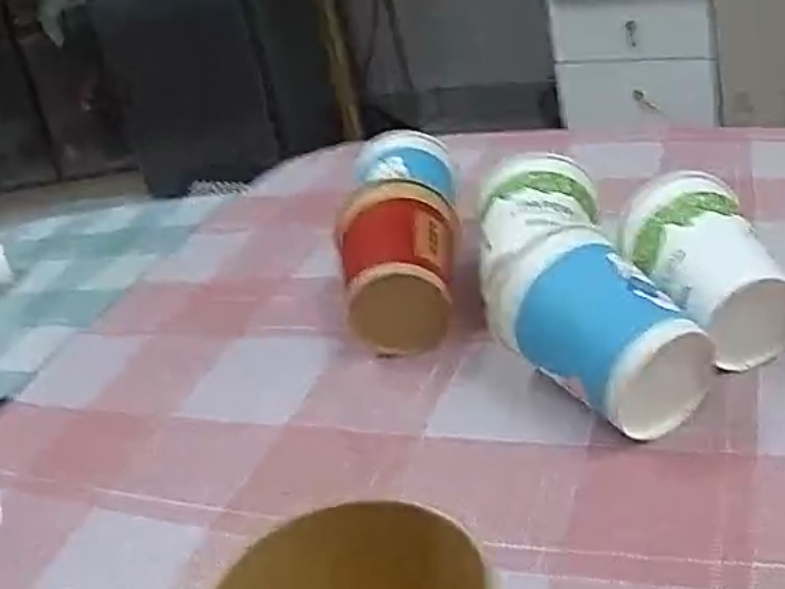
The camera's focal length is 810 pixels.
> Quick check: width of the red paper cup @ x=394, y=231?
2.3 inches
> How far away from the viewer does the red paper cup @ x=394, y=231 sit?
16.5 inches
